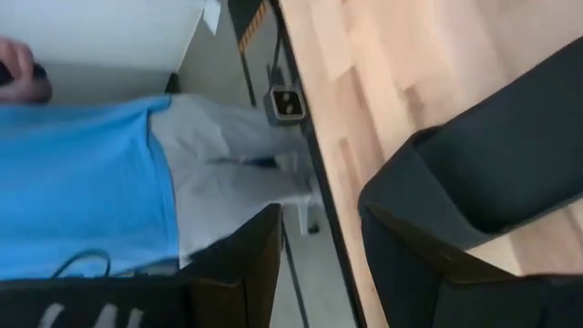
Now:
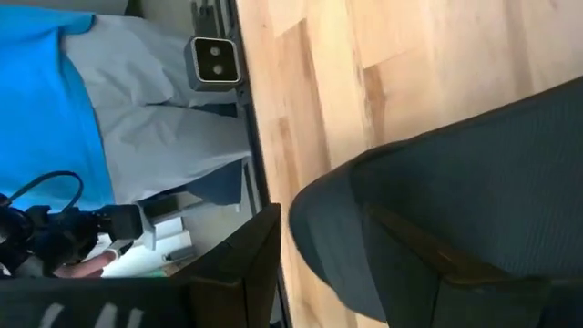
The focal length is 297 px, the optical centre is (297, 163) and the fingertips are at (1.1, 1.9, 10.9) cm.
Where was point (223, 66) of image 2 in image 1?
[292, 108]
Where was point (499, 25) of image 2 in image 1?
[489, 49]
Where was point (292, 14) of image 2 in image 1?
[343, 64]
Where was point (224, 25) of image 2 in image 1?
[287, 81]
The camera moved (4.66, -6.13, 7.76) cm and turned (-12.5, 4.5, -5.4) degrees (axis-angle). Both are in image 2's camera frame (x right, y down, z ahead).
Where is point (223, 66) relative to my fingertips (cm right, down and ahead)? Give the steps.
Same point in image 1: (292, 108)
Lens distortion: small
Without the rotation = (292, 108) rotated by (12.5, -4.5, 5.4) degrees = (276, 35)
Disparity in x = 276 - 223 = 53 px
Pixels from centre = 276 - 297 = -21 px
Depth = (focal length * move right - pixels from centre * move ahead) / disparity = (297 * 4.66 - (-21) * 7.76) / 53 = (1384.02 - (-162.96)) / 53 = 1546.98 / 53 = 29.2 cm
Right of the camera = (x - centre x) * depth / focal length = (223 - 297) * 29.2 / 297 = -7.3 cm
Down from the camera = (y - centre y) * depth / focal length = (66 - 163) * 29.2 / 297 = -9.5 cm
Offset = (right, down, depth) - fingertips = (-7.3, -9.5, 29.2) - (1.1, 1.9, 10.9) = (-8.4, -11.4, 18.3) cm
Is that point where the fingertips would close? no
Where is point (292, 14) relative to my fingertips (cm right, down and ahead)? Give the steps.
Same point in image 1: (343, 64)
Lens distortion: small
Without the rotation = (343, 64) rotated by (12.5, -4.5, 5.4) degrees = (336, -9)
Disparity in x = 336 - 292 = 44 px
Pixels from centre = 336 - 297 = 39 px
Depth = (focal length * move right - pixels from centre * move ahead) / disparity = (297 * 4.66 - 39 * 7.76) / 44 = (1384.02 - 302.64) / 44 = 1081.38 / 44 = 24.6 cm
Right of the camera = (x - centre x) * depth / focal length = (292 - 297) * 24.6 / 297 = -0.4 cm
Down from the camera = (y - centre y) * depth / focal length = (14 - 163) * 24.6 / 297 = -12.3 cm
Offset = (right, down, depth) - fingertips = (-0.4, -12.3, 24.6) - (1.1, 1.9, 10.9) = (-1.5, -14.2, 13.7) cm
Is that point where the fingertips would close? no
